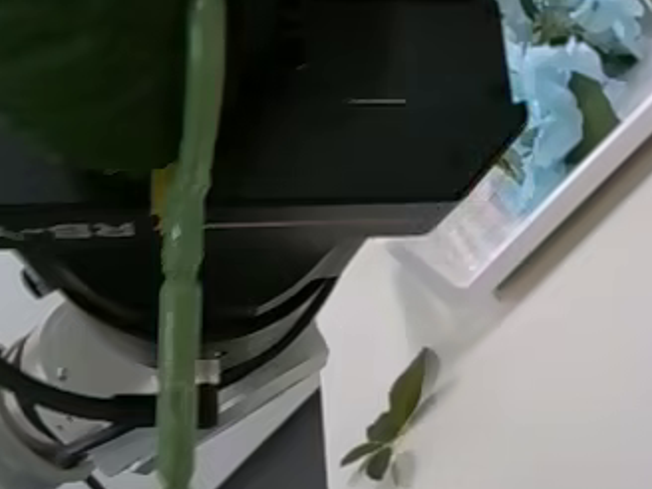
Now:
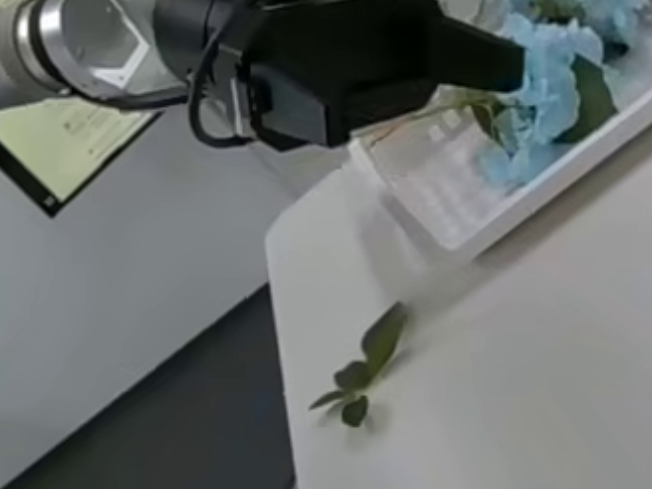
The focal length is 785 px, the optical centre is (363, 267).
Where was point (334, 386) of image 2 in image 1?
[365, 440]
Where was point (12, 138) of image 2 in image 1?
hidden
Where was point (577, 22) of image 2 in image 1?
[575, 40]
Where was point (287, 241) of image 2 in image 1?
[334, 300]
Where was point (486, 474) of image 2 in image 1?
out of view
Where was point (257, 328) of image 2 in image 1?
hidden
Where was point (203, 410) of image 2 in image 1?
[309, 480]
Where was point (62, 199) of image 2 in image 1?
hidden
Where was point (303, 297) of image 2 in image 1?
[344, 353]
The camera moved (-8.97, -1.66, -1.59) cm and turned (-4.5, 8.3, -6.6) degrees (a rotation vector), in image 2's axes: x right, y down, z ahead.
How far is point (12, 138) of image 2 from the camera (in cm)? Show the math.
Same point in image 1: hidden, so can't triangulate
Depth ≈ 187.5 cm
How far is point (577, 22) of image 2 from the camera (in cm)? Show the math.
Same point in image 1: (575, 40)
Lens distortion: small
With the camera's turn undone = (575, 40) rotated by (4.5, -8.3, 6.6) degrees = (488, -1)
Disparity in x = 488 - 577 = -89 px
Pixels from centre = 488 - 363 = 125 px
Depth = (focal length · move right - pixels from centre · move ahead) / disparity = (785 · (-8.97) - 125 · (-1.59)) / (-89) = (-7041.45 - (-198.75)) / (-89) = -6842.7 / (-89) = 76.9 cm
